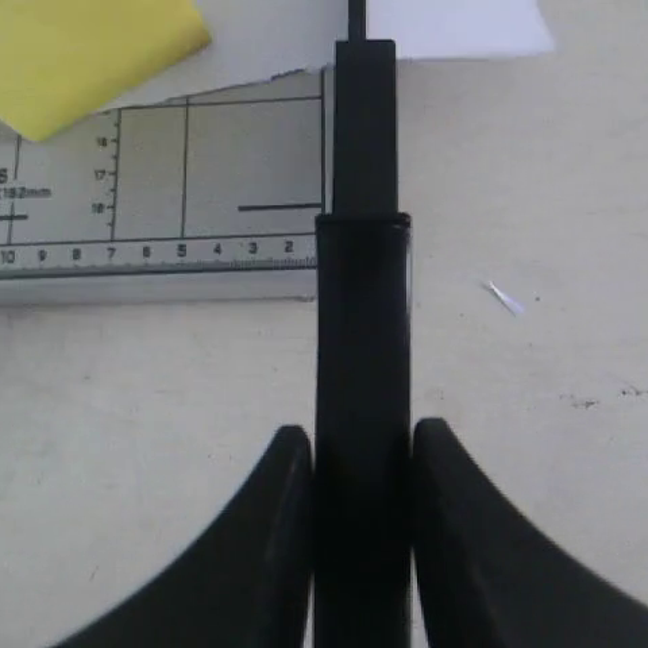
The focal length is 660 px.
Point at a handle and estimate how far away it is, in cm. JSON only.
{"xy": [362, 338], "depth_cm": 10.1}
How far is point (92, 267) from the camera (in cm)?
18.6
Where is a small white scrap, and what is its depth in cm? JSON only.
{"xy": [505, 297], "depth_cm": 20.9}
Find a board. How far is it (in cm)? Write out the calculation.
Position in the image: (130, 189)
Opposite edges: (127, 108), (131, 299)
Span in the image = √((131 − 127)² + (299 − 108)²) = 191 px
Actual span ≈ 5.8 cm
Depth = focal length × actual span ÷ span in the image = 660 × 5.8 ÷ 191 = 20.0 cm
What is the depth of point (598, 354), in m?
0.203
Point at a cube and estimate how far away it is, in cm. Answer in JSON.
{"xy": [56, 54], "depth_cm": 17.0}
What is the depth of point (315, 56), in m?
0.190
